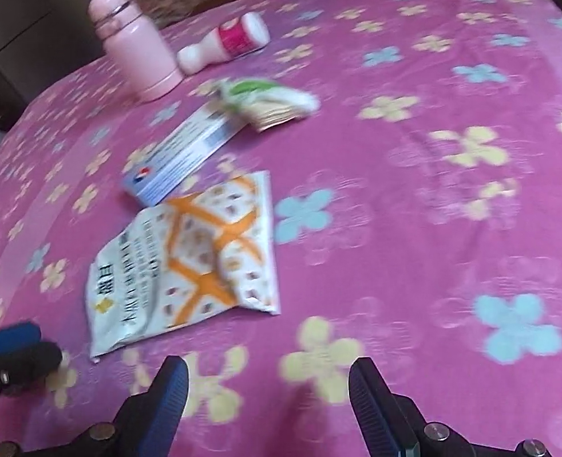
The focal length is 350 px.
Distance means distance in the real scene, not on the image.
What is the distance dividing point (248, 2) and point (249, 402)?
2.433 feet

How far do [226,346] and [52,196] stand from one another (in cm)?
35.0

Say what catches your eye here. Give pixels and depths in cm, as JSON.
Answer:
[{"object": "snack bag", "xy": [190, 260], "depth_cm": 18.9}]

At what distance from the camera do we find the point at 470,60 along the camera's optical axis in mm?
251

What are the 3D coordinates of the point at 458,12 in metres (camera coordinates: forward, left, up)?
(0.323, -0.211, 0.263)

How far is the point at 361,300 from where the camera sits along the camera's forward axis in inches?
6.23

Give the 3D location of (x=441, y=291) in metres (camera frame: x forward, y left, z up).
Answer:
(0.146, -0.073, -0.027)

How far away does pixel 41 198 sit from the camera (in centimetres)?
39.5

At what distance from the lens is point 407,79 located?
0.844 ft

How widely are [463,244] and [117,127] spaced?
0.424 metres

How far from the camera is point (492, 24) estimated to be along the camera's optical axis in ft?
0.938

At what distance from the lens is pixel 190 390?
0.519ft

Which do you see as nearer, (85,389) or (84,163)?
(85,389)

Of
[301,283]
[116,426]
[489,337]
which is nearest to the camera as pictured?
[116,426]

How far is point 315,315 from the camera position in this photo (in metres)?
0.162

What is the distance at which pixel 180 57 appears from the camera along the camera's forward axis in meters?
0.401

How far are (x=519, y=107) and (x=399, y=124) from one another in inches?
3.72

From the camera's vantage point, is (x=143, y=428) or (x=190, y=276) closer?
(x=143, y=428)
